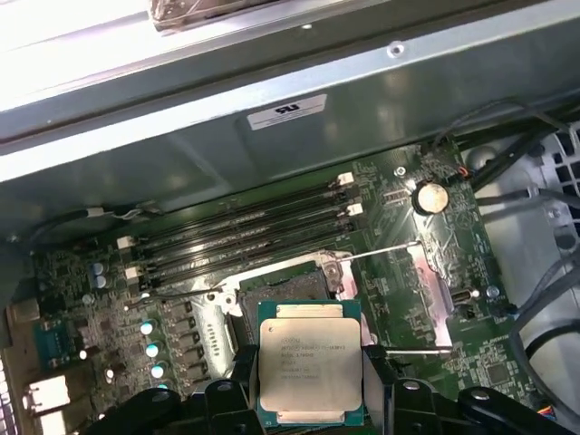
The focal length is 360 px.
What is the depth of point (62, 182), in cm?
14.7
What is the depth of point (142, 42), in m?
0.277
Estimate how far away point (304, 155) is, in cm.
21.1
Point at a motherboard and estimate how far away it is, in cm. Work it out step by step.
Position in the image: (149, 301)
Endpoints: (37, 290), (499, 272)
Apparent span = sqrt((499 - 37)^2 + (290 - 272)^2) = 462 px
Physical span ≈ 30.5 cm
Distance = focal length * physical span / apparent span = 360 * 30.5 / 462 = 23.8 cm
